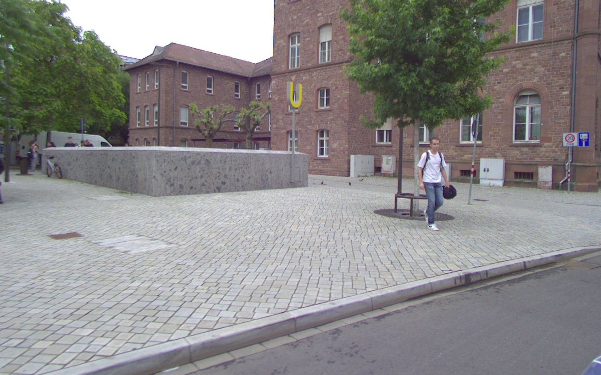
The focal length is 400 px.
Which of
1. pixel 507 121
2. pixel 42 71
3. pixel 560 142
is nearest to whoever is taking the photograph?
pixel 560 142

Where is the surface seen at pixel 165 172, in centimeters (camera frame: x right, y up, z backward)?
(-434, 46, -1272)

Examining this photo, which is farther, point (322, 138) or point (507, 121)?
point (322, 138)

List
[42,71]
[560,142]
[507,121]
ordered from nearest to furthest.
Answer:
[560,142], [507,121], [42,71]

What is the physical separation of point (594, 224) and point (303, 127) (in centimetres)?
1946

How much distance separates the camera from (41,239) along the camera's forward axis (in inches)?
275

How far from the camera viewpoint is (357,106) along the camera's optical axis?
25.7m

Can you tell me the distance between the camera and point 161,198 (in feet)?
40.2

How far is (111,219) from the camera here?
8781 mm

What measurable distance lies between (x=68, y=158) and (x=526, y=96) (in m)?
22.8

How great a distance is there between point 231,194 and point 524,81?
16.7 m

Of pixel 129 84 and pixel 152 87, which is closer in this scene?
pixel 152 87

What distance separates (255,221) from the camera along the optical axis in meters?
8.82

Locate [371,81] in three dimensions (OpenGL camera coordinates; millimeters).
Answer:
(1676, 2428, -9440)

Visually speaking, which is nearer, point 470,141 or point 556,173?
point 556,173

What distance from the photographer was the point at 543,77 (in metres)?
20.5

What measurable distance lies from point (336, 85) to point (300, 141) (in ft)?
14.9

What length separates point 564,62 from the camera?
65.3ft

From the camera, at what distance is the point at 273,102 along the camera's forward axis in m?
29.3

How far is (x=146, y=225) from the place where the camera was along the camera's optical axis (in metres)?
8.37

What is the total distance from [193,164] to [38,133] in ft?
64.0

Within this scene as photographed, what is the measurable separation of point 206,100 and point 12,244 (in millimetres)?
45101

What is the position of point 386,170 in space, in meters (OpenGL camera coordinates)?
(5.50, 1.06, -25.88)
